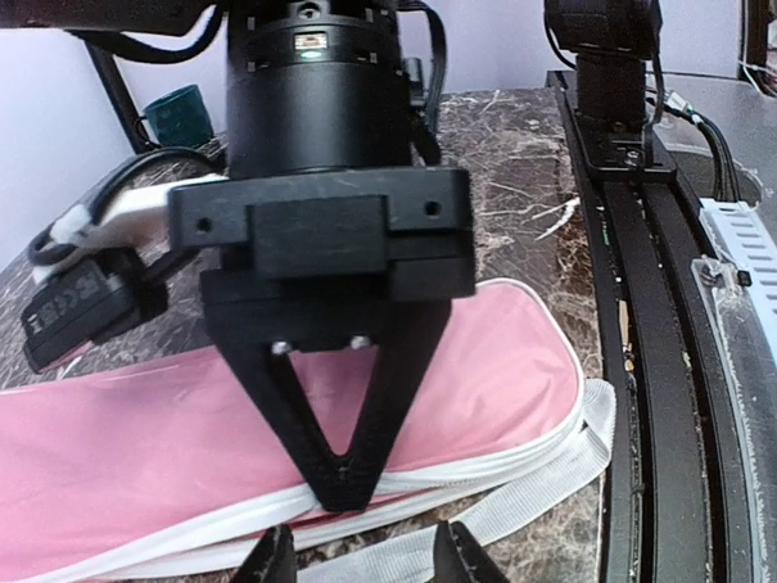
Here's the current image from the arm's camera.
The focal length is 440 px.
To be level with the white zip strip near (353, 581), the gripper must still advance 2.2 centimetres.
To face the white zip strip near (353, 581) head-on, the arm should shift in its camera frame down.
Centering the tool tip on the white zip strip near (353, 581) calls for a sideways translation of 0.3 centimetres left.
